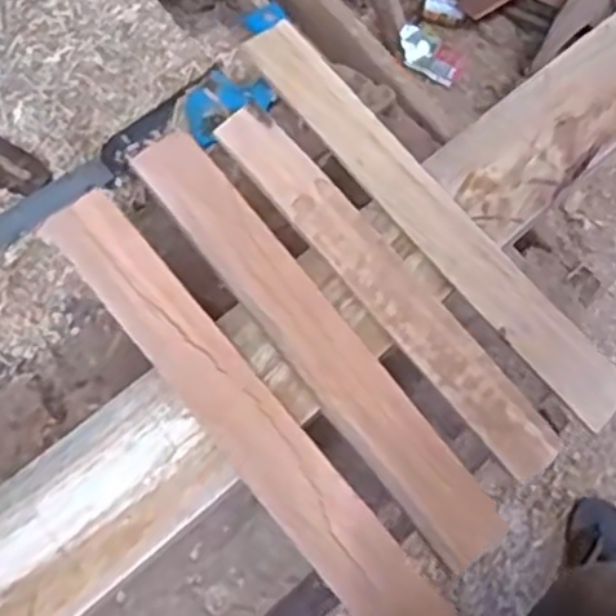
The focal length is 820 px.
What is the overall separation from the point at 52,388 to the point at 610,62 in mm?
600

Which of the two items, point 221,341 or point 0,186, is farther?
point 0,186

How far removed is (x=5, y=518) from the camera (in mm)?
636

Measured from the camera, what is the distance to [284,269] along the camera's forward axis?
2.188ft

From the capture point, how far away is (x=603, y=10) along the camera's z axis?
4.575ft

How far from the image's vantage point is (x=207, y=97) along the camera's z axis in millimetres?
832

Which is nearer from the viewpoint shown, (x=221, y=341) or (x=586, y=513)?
(x=221, y=341)

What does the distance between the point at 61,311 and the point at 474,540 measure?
41.3 centimetres

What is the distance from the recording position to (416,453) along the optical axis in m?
0.63

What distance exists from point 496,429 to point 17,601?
1.196 ft

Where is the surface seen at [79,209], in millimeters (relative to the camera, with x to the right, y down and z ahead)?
(-185, -82, 673)

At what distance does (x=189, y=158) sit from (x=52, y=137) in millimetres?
226

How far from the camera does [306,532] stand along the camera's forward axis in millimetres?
623

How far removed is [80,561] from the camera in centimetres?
62.9

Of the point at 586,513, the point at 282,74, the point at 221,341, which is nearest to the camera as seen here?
the point at 221,341

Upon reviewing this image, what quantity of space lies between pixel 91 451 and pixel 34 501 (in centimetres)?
5.1

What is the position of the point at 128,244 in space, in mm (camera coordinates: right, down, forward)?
(-144, -54, 671)

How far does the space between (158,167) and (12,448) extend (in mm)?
273

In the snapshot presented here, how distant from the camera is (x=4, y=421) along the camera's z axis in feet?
2.44

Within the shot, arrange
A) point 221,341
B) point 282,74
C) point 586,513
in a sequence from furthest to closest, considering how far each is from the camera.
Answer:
point 586,513 → point 282,74 → point 221,341

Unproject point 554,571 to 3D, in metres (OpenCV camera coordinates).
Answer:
(0.415, 0.432, 1.419)

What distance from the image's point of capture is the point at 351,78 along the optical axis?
827 millimetres
